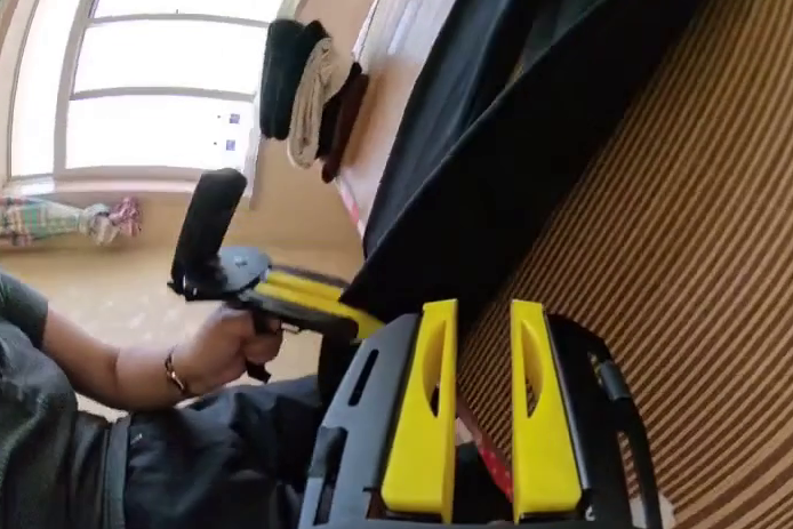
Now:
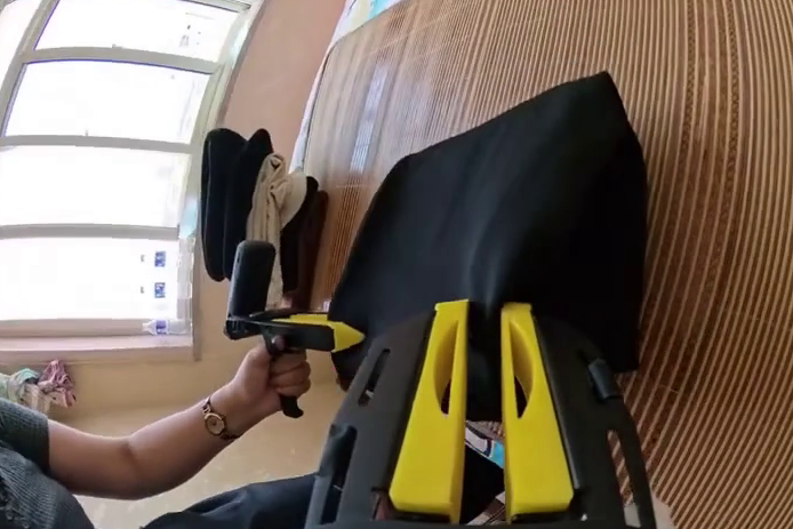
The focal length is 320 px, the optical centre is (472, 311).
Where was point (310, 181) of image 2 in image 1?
[354, 66]
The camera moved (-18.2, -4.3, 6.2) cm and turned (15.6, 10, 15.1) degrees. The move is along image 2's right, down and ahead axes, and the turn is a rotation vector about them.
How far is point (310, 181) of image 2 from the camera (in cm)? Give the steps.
In image 1: (354, 66)
Lens distortion: too large to triangulate
Estimated depth ≈ 70.0 cm
